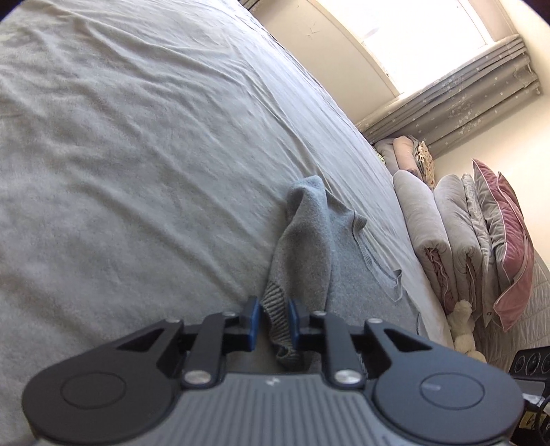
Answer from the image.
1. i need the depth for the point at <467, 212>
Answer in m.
0.884 metres
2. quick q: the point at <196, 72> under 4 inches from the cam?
No
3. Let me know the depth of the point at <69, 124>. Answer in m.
0.107 metres
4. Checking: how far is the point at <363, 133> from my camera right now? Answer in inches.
82.0 inches
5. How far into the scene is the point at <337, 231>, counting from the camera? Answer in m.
0.315 metres
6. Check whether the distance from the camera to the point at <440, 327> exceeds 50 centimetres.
Yes
